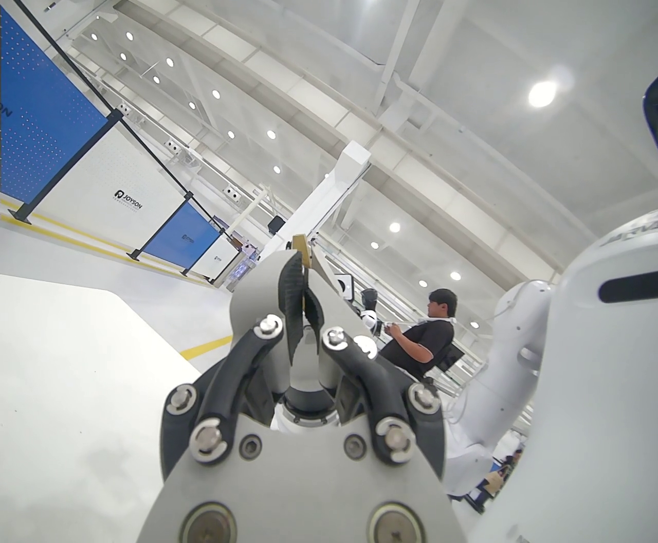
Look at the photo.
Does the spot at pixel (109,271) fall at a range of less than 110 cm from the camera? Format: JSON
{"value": false}
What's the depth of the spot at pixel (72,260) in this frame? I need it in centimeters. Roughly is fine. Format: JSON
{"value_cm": 189}
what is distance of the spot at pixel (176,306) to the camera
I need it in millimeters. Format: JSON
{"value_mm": 2910}
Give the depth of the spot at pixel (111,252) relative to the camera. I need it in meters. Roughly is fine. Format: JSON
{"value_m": 2.68}
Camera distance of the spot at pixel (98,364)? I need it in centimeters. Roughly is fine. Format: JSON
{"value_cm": 39}
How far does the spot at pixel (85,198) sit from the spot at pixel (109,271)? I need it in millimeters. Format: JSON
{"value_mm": 703}
